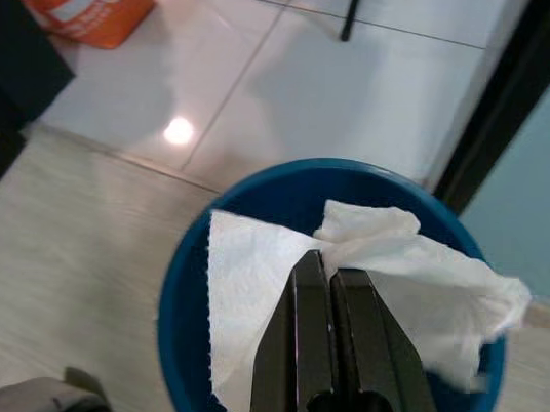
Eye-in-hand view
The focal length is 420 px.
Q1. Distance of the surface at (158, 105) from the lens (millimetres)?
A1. 845 millimetres

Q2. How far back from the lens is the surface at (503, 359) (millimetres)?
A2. 304 millimetres

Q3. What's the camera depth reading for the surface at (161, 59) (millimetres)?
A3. 893 millimetres

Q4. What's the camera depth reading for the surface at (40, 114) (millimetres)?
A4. 856 millimetres

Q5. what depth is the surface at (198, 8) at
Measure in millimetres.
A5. 950 millimetres

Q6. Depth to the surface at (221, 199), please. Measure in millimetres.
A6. 382 millimetres

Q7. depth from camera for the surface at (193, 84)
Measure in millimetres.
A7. 858 millimetres

